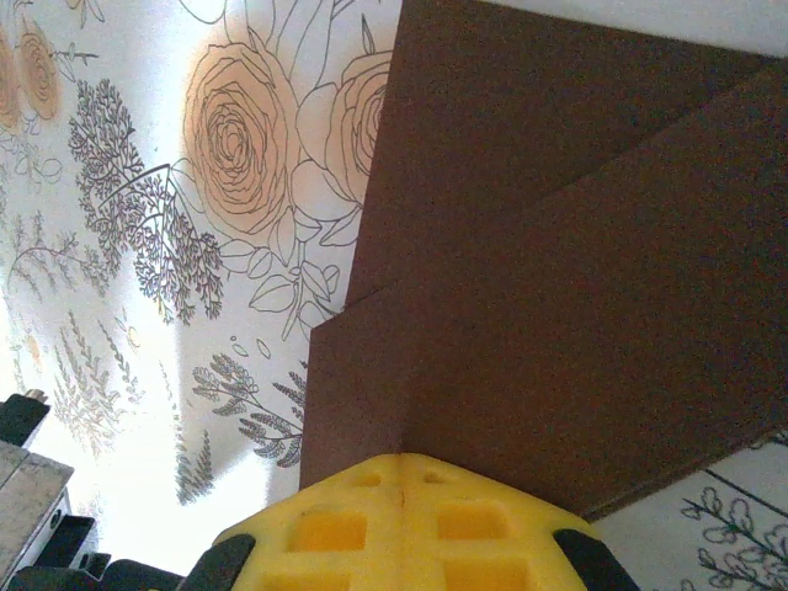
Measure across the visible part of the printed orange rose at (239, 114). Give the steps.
Real span: about 4.0 cm
Opposite edges: (236, 43), (247, 241)
Apparent span = sqrt((247 - 236)^2 + (241 - 43)^2) = 198 px
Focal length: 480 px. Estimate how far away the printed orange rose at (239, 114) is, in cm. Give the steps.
Depth = focal length * real span / apparent span = 480 * 4.0 / 198 = 9.7 cm
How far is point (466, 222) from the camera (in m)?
0.072
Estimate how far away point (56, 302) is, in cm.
20.1
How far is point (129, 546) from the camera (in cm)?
22.2
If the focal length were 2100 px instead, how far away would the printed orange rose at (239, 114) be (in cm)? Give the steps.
Depth = focal length * real span / apparent span = 2100 * 4.0 / 198 = 42.4 cm
